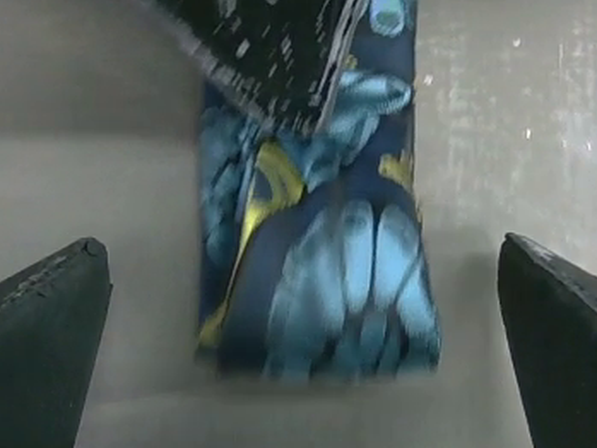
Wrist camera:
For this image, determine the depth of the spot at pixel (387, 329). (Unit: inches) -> 5.0
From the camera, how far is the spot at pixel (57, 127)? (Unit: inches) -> 6.2
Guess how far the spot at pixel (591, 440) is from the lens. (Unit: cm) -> 10.3
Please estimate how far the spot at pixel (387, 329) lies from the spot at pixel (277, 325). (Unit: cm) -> 2.1
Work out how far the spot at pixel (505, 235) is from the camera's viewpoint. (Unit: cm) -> 15.2
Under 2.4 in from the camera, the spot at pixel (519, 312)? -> No.
